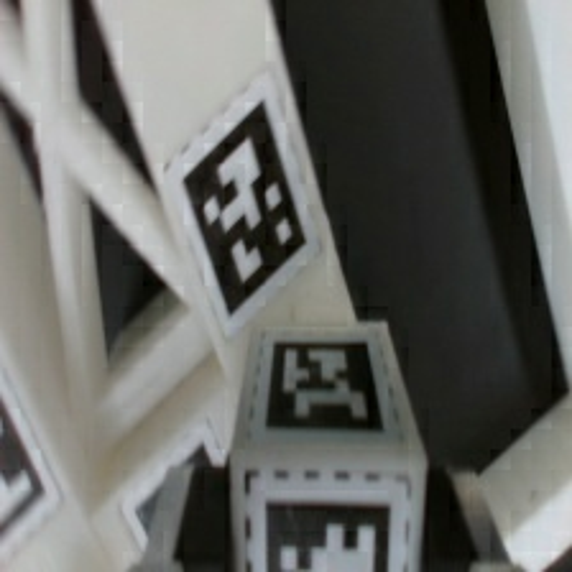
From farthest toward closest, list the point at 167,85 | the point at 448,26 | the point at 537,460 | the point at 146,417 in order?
the point at 537,460, the point at 448,26, the point at 146,417, the point at 167,85

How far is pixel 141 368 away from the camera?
130 mm

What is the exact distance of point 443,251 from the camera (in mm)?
198

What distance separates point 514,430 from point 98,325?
0.672 feet

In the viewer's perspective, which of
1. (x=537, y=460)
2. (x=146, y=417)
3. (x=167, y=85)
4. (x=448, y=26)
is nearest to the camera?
(x=167, y=85)

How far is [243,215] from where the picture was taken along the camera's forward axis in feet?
0.370

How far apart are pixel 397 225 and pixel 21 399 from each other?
15.4cm

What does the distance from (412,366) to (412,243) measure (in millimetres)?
37

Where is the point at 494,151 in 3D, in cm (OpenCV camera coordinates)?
(9.6, -3.4, 19.1)

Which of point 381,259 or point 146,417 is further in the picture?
point 381,259

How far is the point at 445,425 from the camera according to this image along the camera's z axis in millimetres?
214

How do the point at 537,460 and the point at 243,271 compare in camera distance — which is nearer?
the point at 243,271

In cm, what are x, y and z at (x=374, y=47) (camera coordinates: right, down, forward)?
(3.7, -5.9, 18.0)

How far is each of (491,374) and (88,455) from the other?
0.616 feet

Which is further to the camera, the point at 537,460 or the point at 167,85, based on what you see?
the point at 537,460

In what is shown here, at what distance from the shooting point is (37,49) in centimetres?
11.2

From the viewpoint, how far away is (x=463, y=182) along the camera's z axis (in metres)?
0.193

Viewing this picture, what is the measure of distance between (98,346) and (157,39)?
0.204 feet

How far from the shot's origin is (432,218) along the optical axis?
0.638ft

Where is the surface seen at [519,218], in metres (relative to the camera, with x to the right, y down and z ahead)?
(0.112, -0.017, 0.197)

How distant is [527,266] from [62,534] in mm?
209

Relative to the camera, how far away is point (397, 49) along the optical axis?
0.592 feet

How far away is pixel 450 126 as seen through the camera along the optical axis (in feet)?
0.615
